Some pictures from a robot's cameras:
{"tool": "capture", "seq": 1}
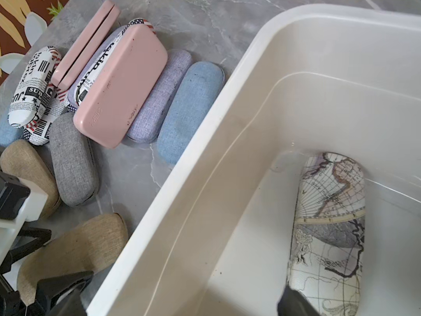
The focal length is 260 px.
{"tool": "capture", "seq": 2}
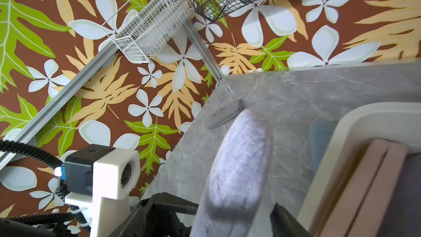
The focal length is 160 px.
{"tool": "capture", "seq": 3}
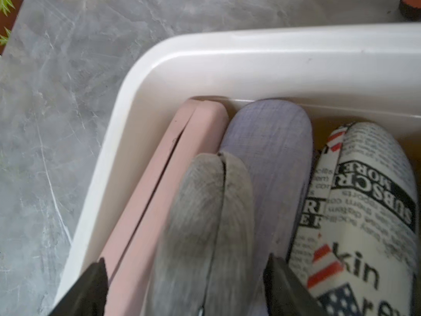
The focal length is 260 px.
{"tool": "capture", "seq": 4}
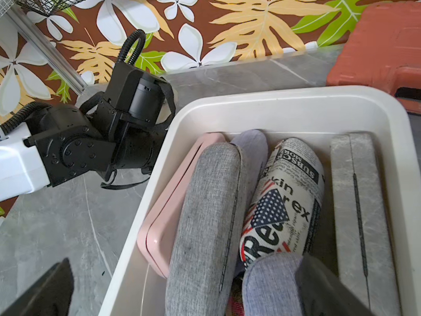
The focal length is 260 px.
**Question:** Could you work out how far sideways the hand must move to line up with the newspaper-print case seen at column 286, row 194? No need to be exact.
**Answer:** right 99 millimetres

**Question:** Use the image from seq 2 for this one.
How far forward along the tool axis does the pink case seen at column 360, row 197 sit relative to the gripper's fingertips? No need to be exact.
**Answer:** 51 millimetres

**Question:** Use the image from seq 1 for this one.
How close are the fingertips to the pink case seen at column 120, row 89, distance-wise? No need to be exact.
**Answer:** 310 millimetres

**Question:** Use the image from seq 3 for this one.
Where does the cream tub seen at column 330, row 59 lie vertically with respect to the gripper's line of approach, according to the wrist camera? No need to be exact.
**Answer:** up 61 millimetres

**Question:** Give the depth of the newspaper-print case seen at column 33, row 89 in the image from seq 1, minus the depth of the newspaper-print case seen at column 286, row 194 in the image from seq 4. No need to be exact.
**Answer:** 195 millimetres

